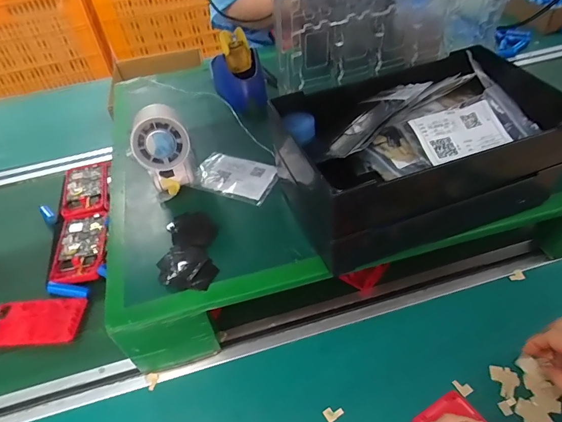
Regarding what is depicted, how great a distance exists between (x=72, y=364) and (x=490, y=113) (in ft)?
1.803

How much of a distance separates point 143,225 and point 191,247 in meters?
0.080

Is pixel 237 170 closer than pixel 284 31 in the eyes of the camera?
No

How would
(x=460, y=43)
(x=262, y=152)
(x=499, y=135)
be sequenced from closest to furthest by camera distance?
(x=499, y=135) → (x=460, y=43) → (x=262, y=152)

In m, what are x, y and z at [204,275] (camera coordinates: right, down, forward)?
(-0.077, 0.065, 0.407)

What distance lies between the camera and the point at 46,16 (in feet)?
5.043

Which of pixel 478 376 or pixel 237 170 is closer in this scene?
pixel 478 376

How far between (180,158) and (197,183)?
5.3cm

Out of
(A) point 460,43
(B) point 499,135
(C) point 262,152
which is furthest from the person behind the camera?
(C) point 262,152

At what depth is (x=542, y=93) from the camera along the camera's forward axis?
40.7cm

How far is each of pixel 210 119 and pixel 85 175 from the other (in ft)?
0.783

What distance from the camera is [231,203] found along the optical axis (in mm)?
484

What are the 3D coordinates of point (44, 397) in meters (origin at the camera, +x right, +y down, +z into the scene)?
(-0.260, 0.204, 0.437)

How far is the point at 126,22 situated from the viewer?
5.398 feet

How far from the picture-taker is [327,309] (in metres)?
0.488

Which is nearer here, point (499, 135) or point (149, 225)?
point (499, 135)

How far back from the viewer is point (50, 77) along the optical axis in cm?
168.1

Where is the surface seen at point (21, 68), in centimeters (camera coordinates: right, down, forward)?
(-100.2, -54.9, 162.3)

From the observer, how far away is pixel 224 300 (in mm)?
393

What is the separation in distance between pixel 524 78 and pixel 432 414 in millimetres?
352

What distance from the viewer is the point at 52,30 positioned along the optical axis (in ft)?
5.157

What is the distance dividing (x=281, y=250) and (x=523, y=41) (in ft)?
2.901

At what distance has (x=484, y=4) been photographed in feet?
1.447
